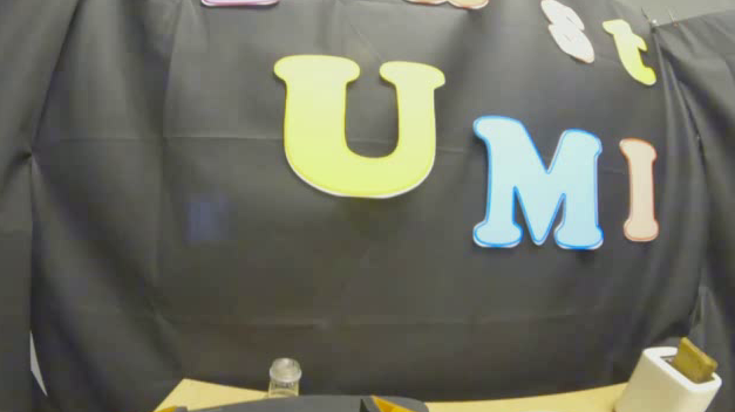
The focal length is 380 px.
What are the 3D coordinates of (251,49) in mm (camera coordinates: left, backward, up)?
(230, -718, 390)

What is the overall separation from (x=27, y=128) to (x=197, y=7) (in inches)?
20.03

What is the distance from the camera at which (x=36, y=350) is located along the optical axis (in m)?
0.579

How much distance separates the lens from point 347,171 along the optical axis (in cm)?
72.6

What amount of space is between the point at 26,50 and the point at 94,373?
2.958 ft

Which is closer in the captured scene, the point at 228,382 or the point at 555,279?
the point at 228,382

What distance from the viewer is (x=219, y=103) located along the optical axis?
69.9 cm

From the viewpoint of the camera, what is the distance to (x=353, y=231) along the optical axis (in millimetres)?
727

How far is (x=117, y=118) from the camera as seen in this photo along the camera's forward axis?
646mm

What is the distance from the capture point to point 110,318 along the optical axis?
642mm

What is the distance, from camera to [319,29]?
747 millimetres

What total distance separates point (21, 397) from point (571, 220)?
135.3cm

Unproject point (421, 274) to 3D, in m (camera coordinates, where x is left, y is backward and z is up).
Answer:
(-0.114, -0.751, -0.156)

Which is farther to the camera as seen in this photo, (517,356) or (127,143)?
(517,356)

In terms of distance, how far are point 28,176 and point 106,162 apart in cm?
19.9

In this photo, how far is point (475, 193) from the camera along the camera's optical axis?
0.775 meters

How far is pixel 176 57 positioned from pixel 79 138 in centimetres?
29.9

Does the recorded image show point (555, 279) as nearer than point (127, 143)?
No

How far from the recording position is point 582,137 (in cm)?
82.3

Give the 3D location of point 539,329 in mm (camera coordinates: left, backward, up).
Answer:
(-435, -798, -319)

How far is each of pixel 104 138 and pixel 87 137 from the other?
0.046m
